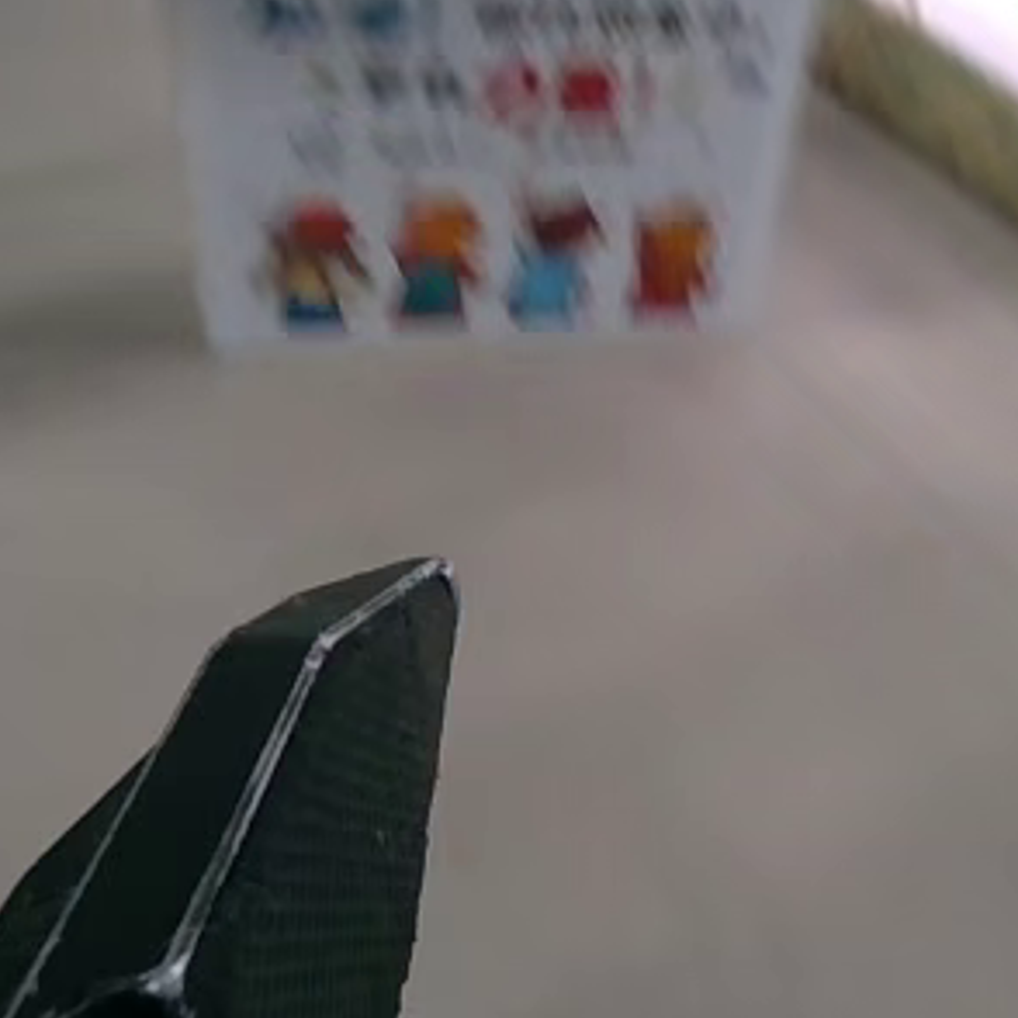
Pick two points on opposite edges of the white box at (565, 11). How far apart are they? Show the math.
True size ≈ 16.8 cm
Edges: (172, 26), (815, 2)
Apparent size = √((815 − 172)² + (26 − 2)²) = 643 px
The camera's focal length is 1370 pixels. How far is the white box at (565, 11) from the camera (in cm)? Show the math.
Distance = focal length × true size ÷ apparent size = 1370 × 16.8 ÷ 643 = 35.8 cm
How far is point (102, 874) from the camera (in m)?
0.065
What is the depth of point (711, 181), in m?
0.398
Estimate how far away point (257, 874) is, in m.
0.068
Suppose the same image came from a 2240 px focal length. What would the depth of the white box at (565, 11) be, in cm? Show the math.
Distance = focal length × true size ÷ apparent size = 2240 × 16.8 ÷ 643 = 58.5 cm
